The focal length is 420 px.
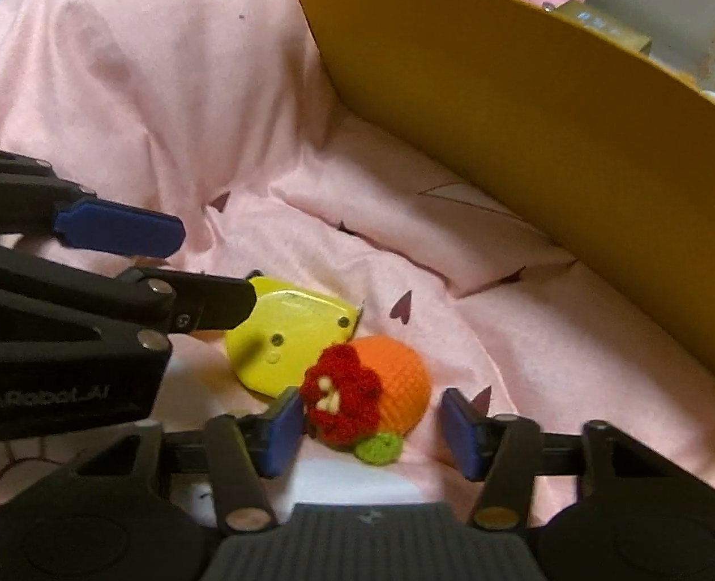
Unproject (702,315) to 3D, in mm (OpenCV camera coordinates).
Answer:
(138, 10, 129)

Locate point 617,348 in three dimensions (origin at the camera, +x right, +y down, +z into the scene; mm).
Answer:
(111, 25, 156)

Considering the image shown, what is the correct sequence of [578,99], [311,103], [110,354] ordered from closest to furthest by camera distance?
[110,354] < [578,99] < [311,103]

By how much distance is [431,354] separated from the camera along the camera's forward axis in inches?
6.87

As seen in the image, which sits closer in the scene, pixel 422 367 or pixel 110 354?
pixel 110 354

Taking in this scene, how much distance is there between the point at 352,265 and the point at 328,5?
128 millimetres

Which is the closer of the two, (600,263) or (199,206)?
(600,263)

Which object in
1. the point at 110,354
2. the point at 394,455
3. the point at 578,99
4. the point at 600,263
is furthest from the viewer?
the point at 600,263

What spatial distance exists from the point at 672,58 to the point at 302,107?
264mm

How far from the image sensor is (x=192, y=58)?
0.17 metres

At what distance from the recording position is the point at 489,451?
9.4cm

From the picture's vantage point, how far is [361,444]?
0.14 meters

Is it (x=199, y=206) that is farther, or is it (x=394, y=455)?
(x=199, y=206)

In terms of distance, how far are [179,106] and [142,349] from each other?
0.15m

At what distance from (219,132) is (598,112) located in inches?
6.73

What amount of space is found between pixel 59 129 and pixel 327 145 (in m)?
0.15

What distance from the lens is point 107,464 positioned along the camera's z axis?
7.0cm

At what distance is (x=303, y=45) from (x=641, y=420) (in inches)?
9.79

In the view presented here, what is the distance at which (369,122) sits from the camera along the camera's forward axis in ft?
0.78

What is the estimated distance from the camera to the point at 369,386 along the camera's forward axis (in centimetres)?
13.1

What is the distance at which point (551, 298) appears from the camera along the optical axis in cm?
17.6

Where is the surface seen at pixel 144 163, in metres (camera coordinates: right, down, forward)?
(-0.100, -0.059, 0.175)

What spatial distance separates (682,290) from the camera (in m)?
0.13
